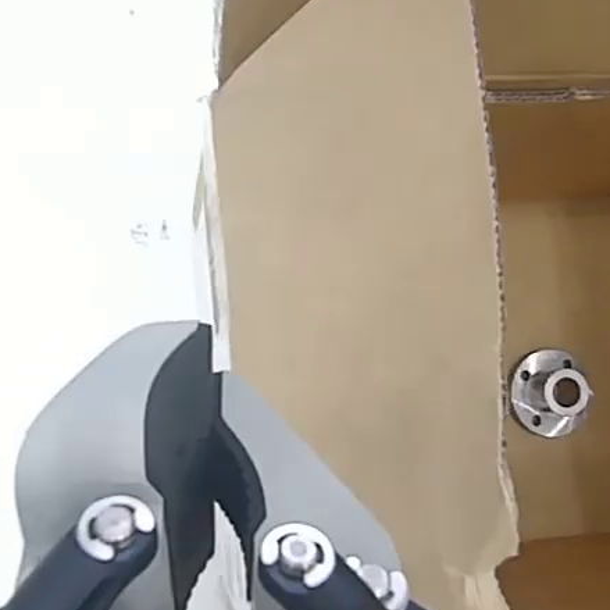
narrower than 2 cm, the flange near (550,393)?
No
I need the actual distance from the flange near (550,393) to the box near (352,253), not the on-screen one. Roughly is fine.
Around 0.28 m.
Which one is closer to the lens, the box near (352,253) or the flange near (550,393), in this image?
the box
